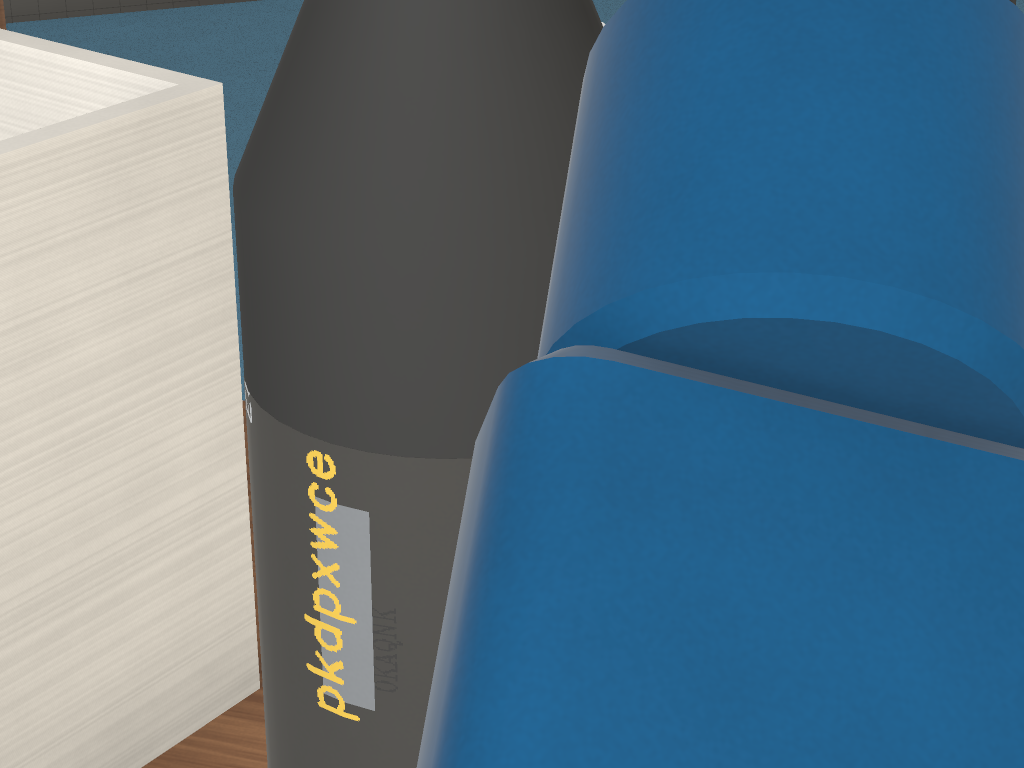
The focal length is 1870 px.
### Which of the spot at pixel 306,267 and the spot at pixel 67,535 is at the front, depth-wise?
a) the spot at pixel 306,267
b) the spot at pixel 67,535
a

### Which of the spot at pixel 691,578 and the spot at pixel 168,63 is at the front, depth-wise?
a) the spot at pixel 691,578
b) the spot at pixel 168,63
a

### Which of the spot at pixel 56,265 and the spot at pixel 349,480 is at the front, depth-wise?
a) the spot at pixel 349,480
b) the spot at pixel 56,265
a

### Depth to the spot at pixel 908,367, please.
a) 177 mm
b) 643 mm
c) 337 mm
a

